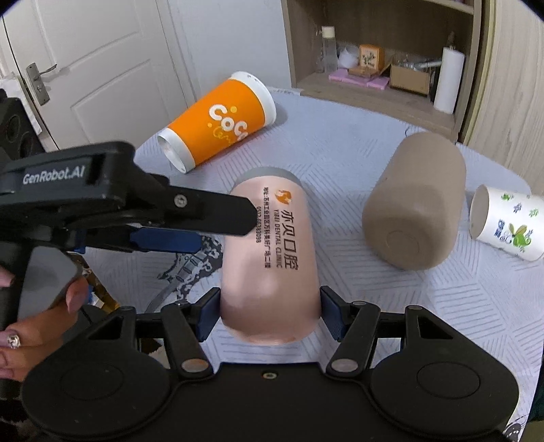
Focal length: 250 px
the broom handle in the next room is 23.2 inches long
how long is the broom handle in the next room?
23.2 inches

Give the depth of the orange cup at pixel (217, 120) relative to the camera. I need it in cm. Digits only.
26.4

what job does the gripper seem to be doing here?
picking up or handling cups

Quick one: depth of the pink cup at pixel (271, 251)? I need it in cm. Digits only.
12.7

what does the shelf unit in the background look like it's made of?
wood

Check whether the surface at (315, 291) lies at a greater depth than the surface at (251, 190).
nope

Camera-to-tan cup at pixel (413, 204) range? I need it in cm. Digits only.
14.2

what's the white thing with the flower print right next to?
the tan cup

